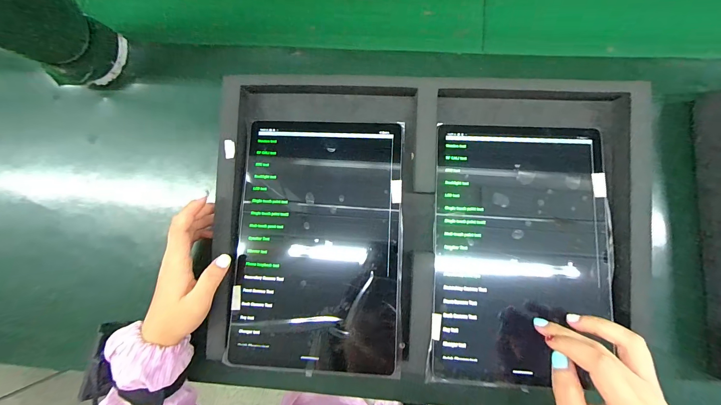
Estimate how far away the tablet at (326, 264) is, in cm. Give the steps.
Edge pixels: (316, 122), (316, 370)
True size ~ 25.8 cm
Size in pixels = 370 - 122 = 248 px
Focal length ~ 310 px
Distance from the camera = focal length * true size / size in pixels = 310 * 25.8 / 248 = 32.2 cm
